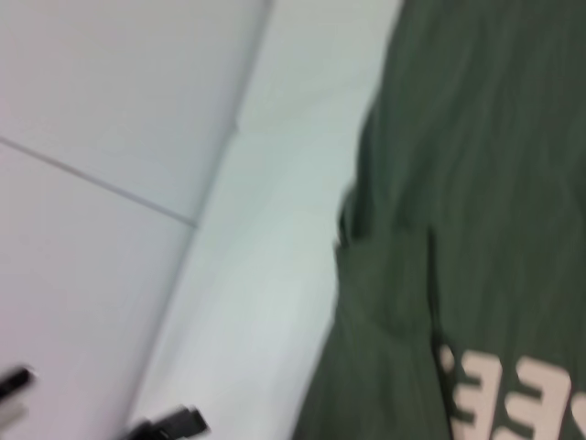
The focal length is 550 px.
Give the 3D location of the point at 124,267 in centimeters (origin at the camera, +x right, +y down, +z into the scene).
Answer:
(-26.3, 6.7, 84.3)

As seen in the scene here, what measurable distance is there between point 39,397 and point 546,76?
2.454 ft

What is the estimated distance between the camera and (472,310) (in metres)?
0.359

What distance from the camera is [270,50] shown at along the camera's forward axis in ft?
2.840

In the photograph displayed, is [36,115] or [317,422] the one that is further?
[36,115]

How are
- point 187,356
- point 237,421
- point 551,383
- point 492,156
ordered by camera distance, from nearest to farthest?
point 551,383
point 492,156
point 237,421
point 187,356

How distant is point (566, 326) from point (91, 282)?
2.238ft

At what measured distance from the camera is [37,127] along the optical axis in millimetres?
770

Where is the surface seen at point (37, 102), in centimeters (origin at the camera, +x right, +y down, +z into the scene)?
(-35.8, -16.6, 76.9)

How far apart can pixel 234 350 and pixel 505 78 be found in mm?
398

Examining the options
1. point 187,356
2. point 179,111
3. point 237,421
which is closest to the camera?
point 237,421

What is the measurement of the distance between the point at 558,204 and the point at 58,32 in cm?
70.7

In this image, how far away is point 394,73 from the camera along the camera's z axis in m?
0.526

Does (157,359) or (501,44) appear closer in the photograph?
(501,44)

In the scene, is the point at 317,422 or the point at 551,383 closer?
the point at 551,383

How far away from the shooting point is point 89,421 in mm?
818

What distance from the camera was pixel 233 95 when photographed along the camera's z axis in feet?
3.026

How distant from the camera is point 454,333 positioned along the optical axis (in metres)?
0.364

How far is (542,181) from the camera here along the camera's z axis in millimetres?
349

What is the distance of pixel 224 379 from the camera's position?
2.028 ft

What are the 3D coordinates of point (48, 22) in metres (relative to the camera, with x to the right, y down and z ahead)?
(-0.345, -0.275, 0.770)

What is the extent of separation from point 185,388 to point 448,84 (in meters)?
0.479

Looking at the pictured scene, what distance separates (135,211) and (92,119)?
0.147 meters
